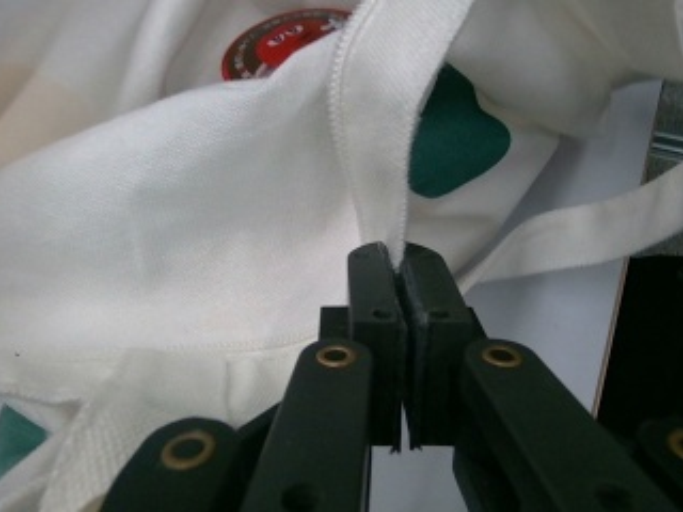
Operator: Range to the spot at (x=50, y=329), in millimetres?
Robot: Approximately 159 millimetres.
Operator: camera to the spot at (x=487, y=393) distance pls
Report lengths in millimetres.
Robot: Approximately 63 millimetres.
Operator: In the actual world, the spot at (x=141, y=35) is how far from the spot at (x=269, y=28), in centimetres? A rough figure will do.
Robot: Approximately 8 centimetres.
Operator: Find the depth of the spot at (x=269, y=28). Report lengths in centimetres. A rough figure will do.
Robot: Approximately 19 centimetres.
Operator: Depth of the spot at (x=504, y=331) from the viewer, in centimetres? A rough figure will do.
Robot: Approximately 18 centimetres.
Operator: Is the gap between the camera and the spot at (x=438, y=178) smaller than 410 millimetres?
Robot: Yes.
